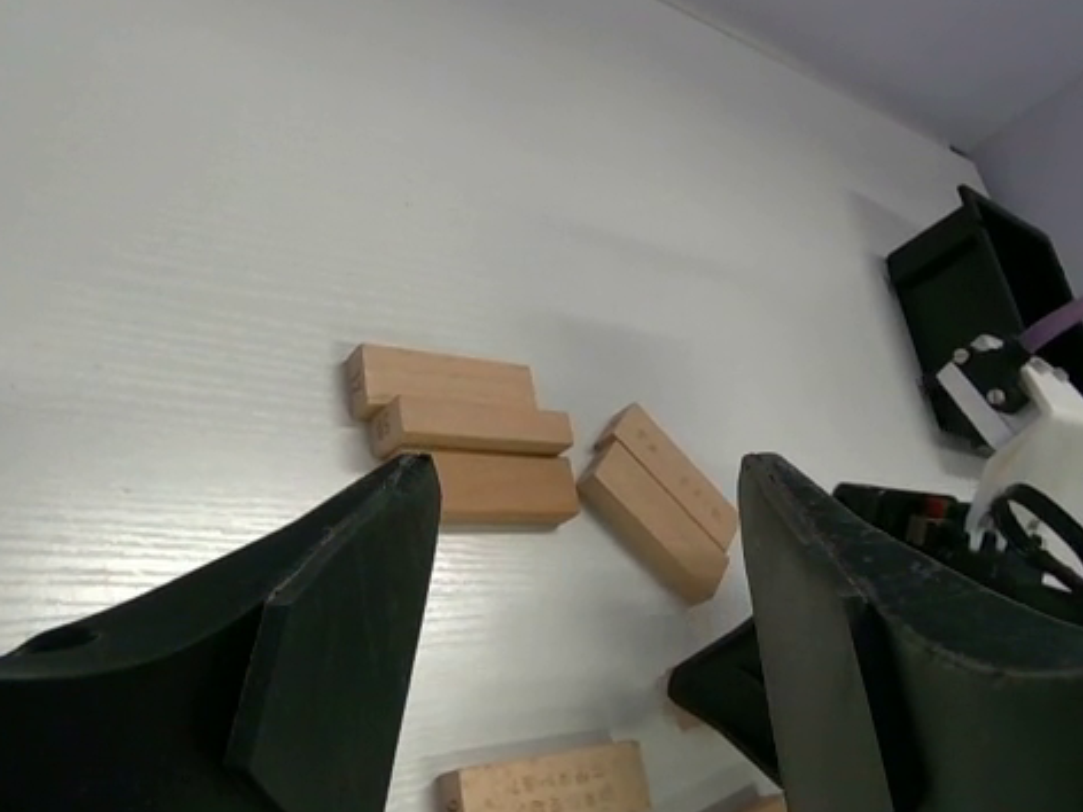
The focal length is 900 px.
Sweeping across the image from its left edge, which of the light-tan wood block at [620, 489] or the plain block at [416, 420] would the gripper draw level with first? The plain block.
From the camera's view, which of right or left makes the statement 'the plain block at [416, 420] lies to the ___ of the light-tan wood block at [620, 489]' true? Left.
